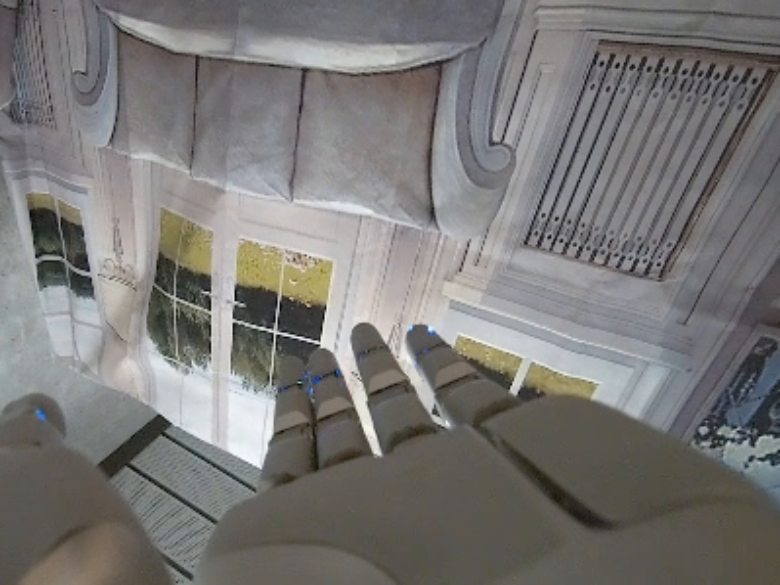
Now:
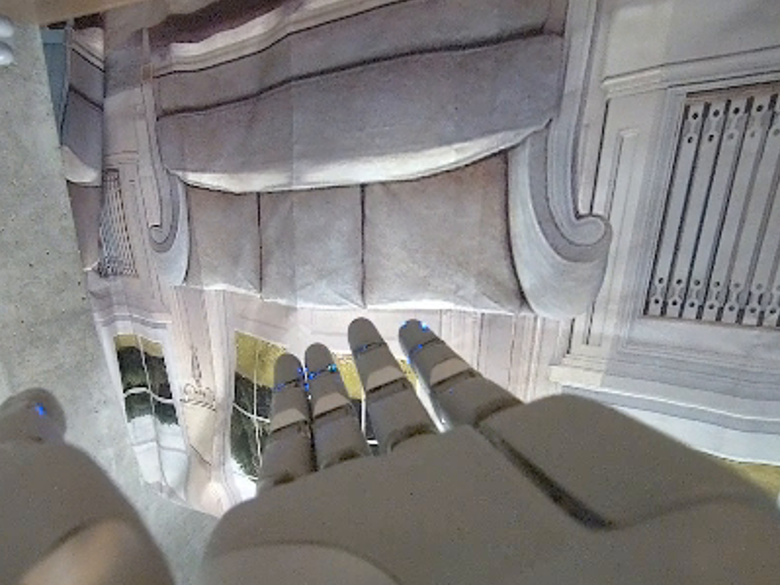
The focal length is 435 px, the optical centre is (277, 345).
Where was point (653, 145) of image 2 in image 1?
[564, 85]
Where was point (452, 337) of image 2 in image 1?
[368, 246]
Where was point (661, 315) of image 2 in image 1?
[537, 247]
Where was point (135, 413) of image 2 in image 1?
[48, 282]
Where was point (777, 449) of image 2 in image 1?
[593, 368]
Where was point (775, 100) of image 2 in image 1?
[661, 64]
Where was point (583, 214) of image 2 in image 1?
[496, 141]
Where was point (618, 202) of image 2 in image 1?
[526, 135]
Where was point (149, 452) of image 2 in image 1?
[62, 325]
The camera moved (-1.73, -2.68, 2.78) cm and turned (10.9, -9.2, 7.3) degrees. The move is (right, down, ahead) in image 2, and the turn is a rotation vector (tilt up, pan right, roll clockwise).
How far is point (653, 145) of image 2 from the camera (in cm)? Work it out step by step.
Same point in image 1: (564, 85)
Lens distortion: small, but non-square pixels can throw off triangulation
Depth ≈ 40.8 cm
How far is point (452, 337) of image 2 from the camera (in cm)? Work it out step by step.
Same point in image 1: (368, 246)
Lens distortion: small, but non-square pixels can throw off triangulation
Depth ≈ 56.9 cm
